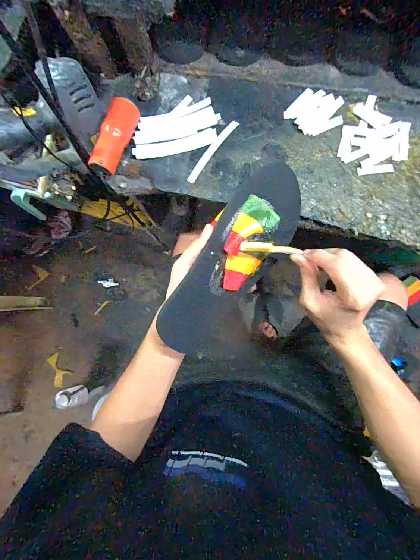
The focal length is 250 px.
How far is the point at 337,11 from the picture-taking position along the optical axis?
39.2 centimetres

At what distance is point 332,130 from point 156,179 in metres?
0.307

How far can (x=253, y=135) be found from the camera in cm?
43.3

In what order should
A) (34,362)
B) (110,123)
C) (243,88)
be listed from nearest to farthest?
(110,123), (243,88), (34,362)

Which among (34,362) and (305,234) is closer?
(305,234)

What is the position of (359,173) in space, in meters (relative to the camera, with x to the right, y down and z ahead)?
(0.242, -0.172, 0.412)

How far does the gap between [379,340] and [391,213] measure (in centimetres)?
23.9

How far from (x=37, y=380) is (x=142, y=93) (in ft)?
3.621

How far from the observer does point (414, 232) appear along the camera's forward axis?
1.280 feet

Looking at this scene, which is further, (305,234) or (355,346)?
(305,234)

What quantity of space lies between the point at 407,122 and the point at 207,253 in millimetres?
399

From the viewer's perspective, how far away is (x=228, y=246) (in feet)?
1.052

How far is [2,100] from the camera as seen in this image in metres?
0.470

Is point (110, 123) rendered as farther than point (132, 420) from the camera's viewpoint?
Yes

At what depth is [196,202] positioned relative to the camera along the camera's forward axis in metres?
0.436

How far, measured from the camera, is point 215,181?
0.430 meters

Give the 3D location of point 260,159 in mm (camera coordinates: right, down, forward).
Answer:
(85, -203, 426)

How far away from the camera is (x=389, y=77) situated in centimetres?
41.7

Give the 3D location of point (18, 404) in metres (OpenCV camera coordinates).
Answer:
(-0.753, 0.489, 0.999)

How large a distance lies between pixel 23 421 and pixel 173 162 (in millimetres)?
1178

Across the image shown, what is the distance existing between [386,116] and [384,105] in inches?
1.02

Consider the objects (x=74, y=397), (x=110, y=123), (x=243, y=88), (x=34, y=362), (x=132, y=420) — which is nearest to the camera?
(x=132, y=420)

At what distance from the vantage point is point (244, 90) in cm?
44.7
